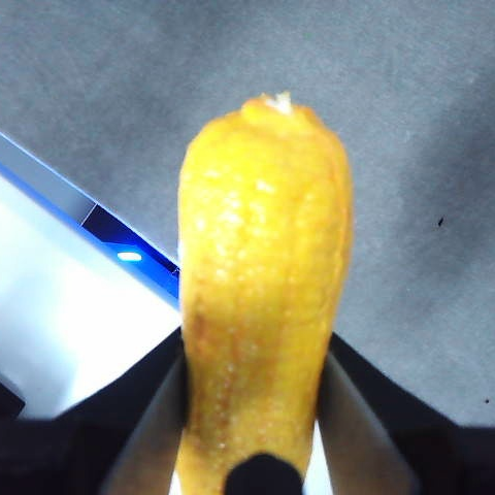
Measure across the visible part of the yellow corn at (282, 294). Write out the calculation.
Real size ≈ 3.6 cm
Opposite edges: (180, 293), (339, 295)
Size in pixels = √((339 − 180)² + (295 − 293)²) = 159 px
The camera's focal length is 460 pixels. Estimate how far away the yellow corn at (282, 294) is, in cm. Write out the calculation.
Distance = focal length × real size ÷ size in pixels = 460 × 3.6 ÷ 159 = 10.4 cm
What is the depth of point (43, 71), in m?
0.34
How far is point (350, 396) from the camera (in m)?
0.10
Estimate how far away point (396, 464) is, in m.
0.08
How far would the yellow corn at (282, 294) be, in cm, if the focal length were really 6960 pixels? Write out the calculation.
Distance = focal length × real size ÷ size in pixels = 6960 × 3.6 ÷ 159 = 157.6 cm
